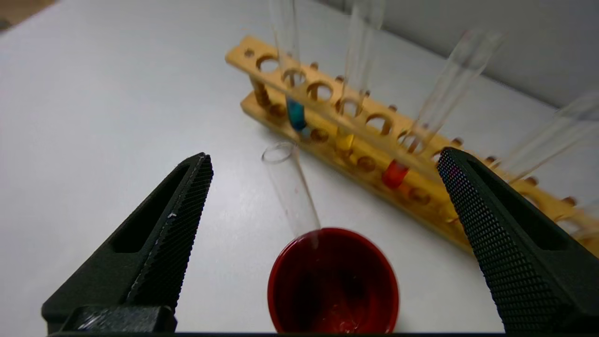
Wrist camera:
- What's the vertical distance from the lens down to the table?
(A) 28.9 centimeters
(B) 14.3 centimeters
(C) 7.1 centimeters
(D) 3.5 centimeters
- A
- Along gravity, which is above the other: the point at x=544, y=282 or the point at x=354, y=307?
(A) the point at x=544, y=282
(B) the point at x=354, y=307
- A
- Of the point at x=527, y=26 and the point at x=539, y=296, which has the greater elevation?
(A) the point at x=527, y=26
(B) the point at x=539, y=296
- B
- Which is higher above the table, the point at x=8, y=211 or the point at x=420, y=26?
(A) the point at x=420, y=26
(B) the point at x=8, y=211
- A
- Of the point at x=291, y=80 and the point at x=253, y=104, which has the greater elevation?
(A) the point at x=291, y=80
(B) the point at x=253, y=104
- A
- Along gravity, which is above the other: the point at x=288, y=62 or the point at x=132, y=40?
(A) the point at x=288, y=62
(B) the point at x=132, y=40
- A
